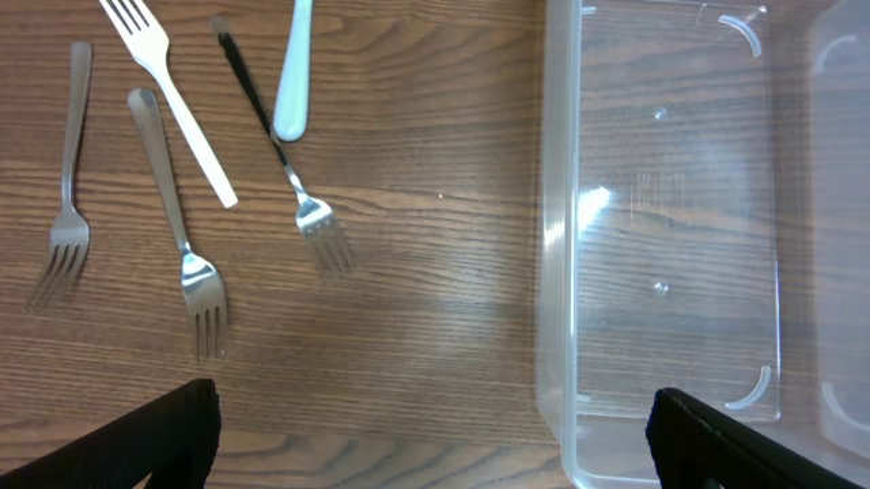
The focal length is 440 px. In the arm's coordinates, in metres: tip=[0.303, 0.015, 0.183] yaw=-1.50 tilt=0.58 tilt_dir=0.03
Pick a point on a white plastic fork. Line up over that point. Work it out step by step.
White plastic fork: pixel (143, 34)
Going straight down, the gripper lands at: (426, 335)
Error right in the image ≈ -0.198 m
Error up in the image ≈ 0.203 m
Image right, in the arm's axes = (cos(yaw), sin(yaw)) = (cos(-1.50), sin(-1.50)) = (0.071, -0.997)
Image up, in the arm's axes = (-sin(yaw), cos(yaw)) = (0.997, 0.071)
Move = error right × image right + error up × image up = -0.198 × (0.071, -0.997) + 0.203 × (0.997, 0.071) = (0.188, 0.212) m
Target = tip + move = (0.303, 0.015) + (0.188, 0.212) = (0.491, 0.227) m
Length of the move = √(0.188² + 0.212²) = 0.283 m
Lined up to begin with (within 0.02 m)? 0.283 ≥ 0.02, so no
